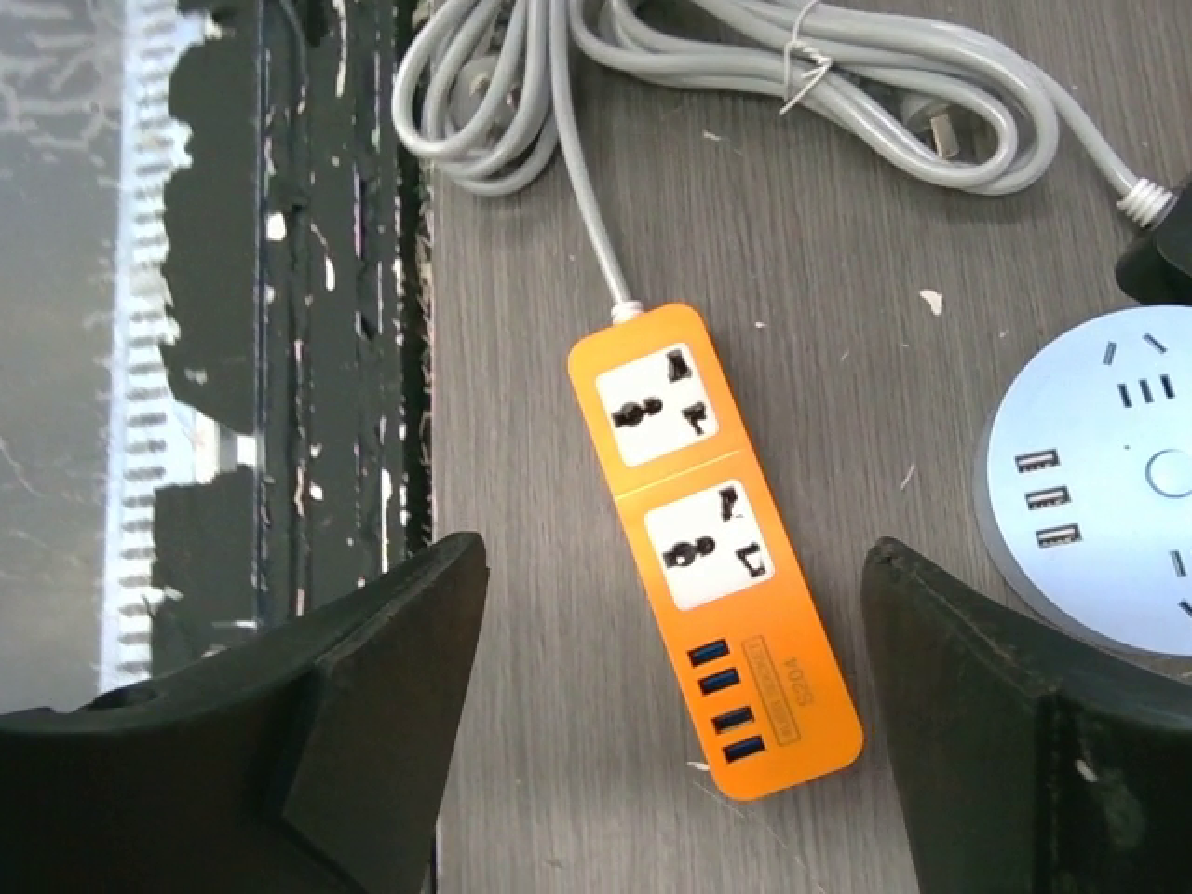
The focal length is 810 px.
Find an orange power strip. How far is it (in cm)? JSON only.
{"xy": [755, 665], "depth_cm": 25.0}
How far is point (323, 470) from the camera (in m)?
0.312
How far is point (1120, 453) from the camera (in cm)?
24.5
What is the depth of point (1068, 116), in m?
0.270
